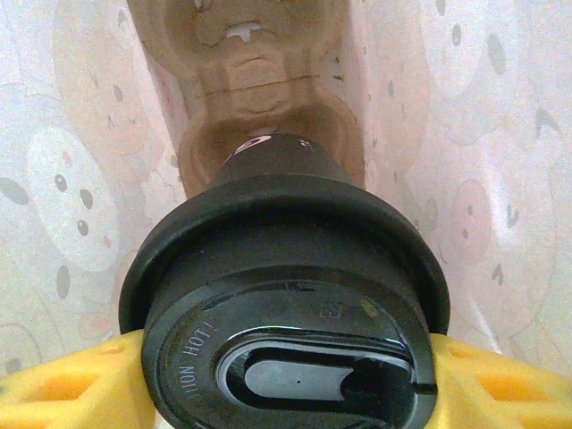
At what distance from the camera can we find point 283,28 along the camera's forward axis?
196 mm

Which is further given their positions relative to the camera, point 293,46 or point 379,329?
point 293,46

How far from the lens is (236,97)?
20.1 cm

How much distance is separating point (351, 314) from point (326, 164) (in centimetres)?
6.0

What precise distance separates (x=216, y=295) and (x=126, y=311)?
33 millimetres

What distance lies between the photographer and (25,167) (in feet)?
0.32

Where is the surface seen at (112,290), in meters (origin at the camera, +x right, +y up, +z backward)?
(-0.063, -0.027, -0.127)

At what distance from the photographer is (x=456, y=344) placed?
83mm

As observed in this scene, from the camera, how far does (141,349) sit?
3.08 inches

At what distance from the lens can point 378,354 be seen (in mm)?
76

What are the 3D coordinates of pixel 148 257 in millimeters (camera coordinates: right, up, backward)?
(-32, -9, -81)

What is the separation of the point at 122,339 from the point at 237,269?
0.134ft

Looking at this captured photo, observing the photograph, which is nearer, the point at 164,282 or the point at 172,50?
the point at 164,282

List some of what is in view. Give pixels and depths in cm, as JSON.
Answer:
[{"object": "brown pulp tray", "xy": [259, 85], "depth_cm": 19.9}, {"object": "coffee", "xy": [285, 268], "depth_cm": 6.7}]

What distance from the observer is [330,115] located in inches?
8.23

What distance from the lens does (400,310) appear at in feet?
0.23

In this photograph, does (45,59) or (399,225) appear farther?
(45,59)

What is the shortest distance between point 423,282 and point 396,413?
3.1 cm
